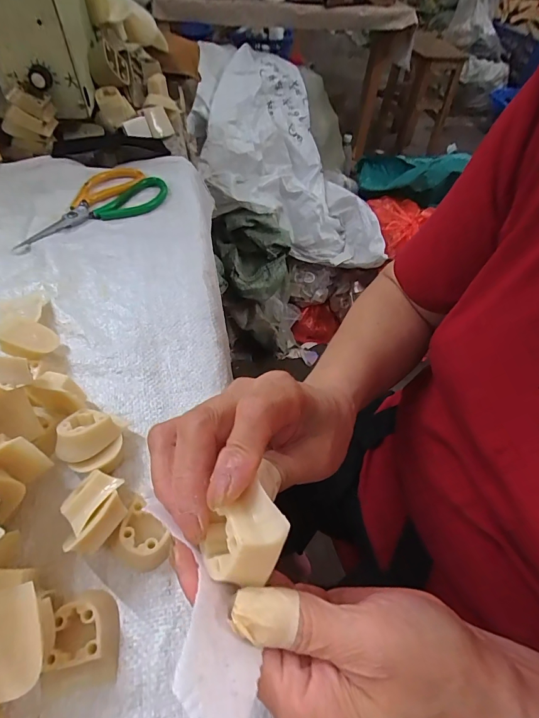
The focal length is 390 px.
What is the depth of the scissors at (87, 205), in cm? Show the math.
Opposite edges: (13, 248), (164, 200)
Actual size parallel to the image plane ≈ 19.5 cm
Apparent size = √((164 - 13)² + (248 - 200)²) = 158 px
Distance = focal length × actual size / apparent size = 390 × 19.5 / 158 = 48.1 cm
